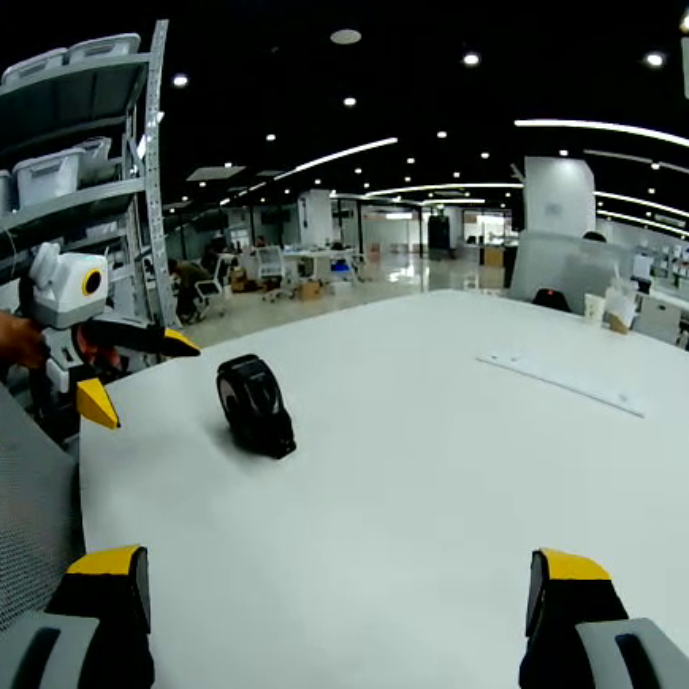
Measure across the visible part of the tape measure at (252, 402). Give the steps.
Actual size ≈ 10.3 cm
Endpoints: (236, 359), (272, 457)
Size in pixels = √((272 - 236)² + (457 - 359)²) = 104 px
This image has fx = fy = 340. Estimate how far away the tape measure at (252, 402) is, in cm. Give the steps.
Distance from the camera = focal length × actual size / size in pixels = 340 × 10.3 / 104 = 33.7 cm
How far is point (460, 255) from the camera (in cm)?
522.9
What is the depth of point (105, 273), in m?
0.256
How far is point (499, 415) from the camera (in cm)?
36.2
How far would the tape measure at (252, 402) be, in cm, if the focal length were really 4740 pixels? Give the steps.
Distance from the camera = focal length × actual size / size in pixels = 4740 × 10.3 / 104 = 469.4 cm
